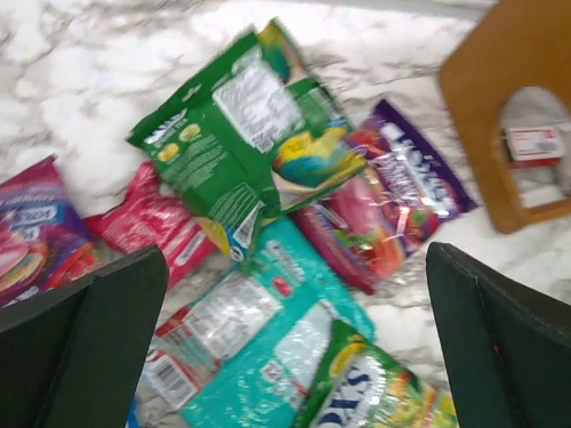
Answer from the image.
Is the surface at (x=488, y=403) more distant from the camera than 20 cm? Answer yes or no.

No

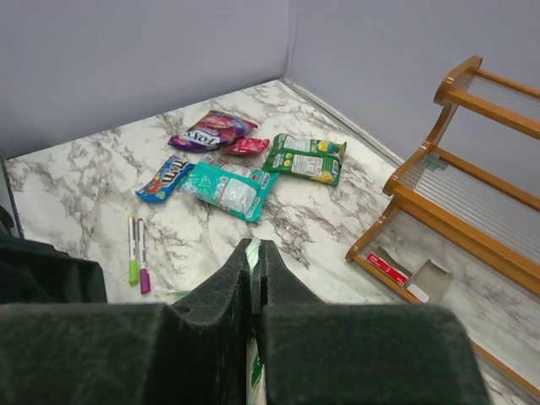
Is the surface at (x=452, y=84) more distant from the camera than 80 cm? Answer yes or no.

No

